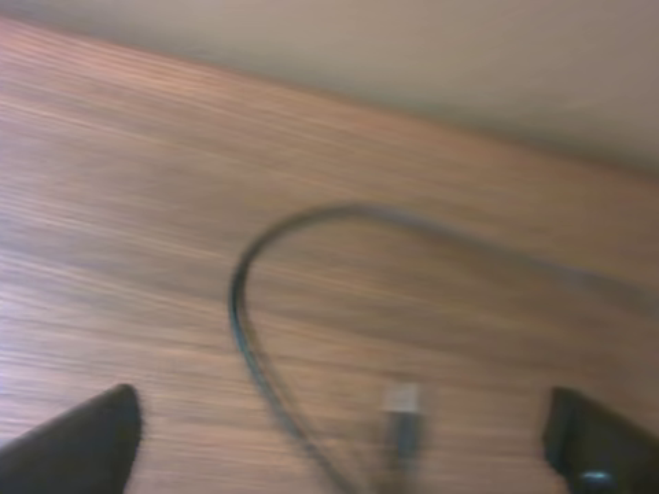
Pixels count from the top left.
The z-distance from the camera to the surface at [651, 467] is 6 cm.
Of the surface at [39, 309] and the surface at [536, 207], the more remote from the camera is the surface at [536, 207].
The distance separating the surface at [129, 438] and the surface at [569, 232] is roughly 25 cm.
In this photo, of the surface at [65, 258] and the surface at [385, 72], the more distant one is the surface at [385, 72].
